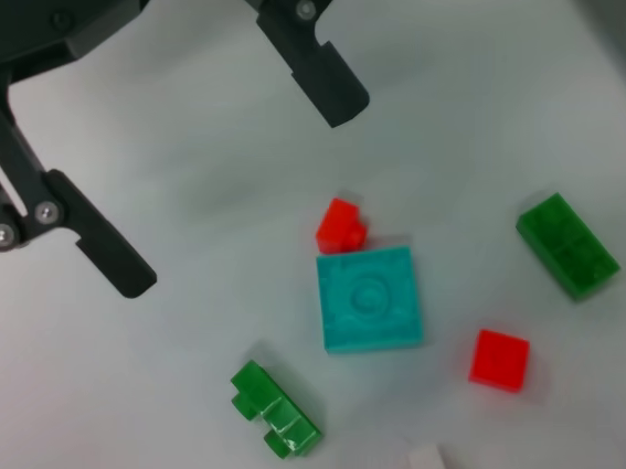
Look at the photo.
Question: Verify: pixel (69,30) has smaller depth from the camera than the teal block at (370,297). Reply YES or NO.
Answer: YES

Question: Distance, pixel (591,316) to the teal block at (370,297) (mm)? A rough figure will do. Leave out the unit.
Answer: 71

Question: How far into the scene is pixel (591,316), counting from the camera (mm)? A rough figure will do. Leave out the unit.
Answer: 215

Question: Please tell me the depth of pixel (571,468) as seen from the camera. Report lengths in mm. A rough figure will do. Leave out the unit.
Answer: 200

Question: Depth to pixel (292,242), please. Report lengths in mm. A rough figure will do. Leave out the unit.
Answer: 236

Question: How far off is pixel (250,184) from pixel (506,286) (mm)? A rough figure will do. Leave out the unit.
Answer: 97

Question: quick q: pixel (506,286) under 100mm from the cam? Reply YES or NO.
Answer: NO

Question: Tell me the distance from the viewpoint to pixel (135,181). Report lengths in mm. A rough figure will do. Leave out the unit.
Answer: 251

